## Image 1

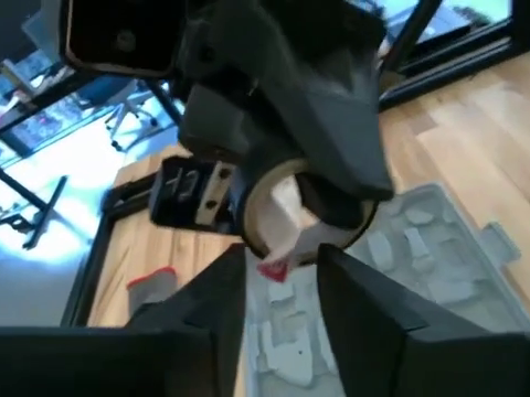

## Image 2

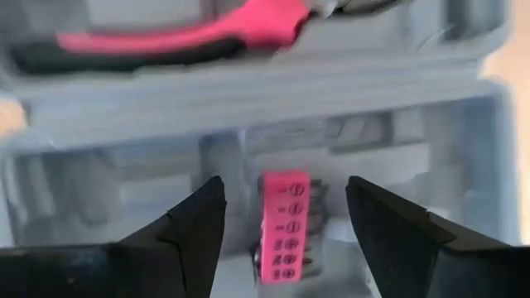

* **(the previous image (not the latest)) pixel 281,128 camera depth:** 11.6cm
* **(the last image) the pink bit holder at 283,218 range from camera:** 10.5cm
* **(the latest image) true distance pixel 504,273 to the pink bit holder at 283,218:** 6.9cm
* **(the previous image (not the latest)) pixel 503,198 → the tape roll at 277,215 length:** 37.9cm
